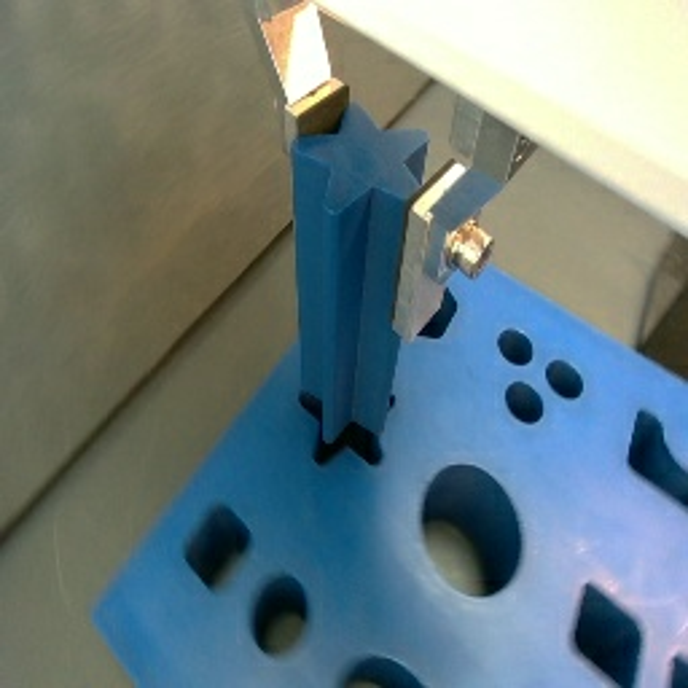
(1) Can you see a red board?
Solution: no
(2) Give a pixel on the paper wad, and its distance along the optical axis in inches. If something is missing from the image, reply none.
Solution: none
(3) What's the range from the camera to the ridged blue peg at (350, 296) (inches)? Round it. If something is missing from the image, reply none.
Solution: 5 in
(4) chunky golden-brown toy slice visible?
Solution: no
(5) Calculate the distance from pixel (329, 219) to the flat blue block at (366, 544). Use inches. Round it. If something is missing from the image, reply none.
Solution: 4 in
